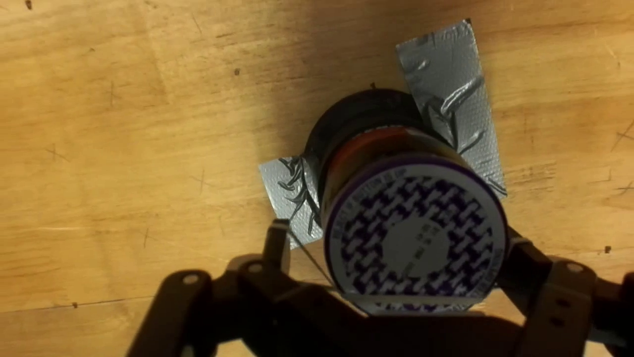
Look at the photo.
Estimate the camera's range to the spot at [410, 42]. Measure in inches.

9.4

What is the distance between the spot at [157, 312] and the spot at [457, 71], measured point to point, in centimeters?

22.6

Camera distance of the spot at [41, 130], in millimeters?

267

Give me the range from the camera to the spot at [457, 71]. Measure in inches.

9.5

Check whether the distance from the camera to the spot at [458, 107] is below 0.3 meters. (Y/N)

Y

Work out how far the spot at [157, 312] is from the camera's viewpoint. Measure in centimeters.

9.2

